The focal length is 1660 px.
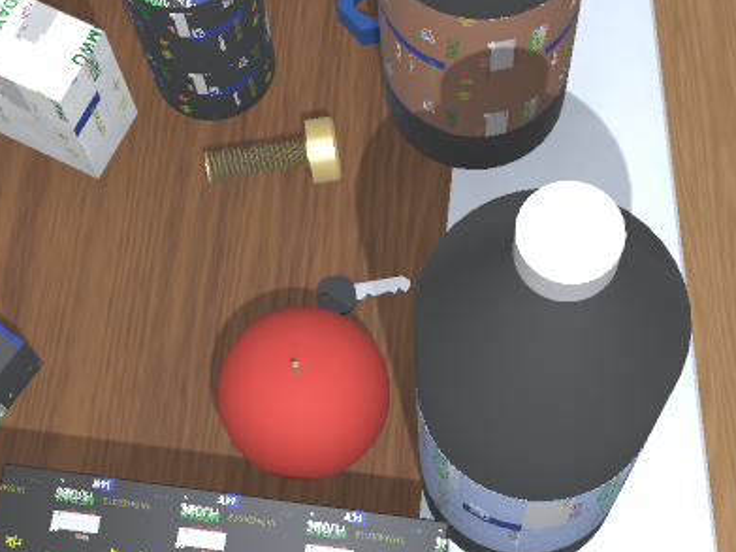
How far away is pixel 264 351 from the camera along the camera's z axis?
701 mm

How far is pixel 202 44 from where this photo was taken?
726mm

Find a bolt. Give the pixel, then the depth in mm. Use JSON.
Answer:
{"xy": [281, 155], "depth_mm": 780}

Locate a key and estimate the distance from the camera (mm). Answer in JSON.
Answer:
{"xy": [352, 292], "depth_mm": 775}

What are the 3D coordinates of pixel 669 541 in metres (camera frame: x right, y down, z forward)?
(0.133, 0.117, 0.737)

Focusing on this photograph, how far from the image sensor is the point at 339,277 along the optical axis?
0.778 metres

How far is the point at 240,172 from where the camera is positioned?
78.4 centimetres

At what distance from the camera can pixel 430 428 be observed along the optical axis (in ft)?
1.929

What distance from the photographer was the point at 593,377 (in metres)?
0.493

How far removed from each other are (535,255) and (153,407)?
35.0 cm

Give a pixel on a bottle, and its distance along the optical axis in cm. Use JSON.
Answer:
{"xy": [543, 368], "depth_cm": 48.9}

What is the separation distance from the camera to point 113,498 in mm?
655

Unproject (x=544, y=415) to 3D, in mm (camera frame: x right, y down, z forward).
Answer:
(53, 42, 503)

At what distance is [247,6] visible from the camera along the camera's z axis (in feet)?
2.375
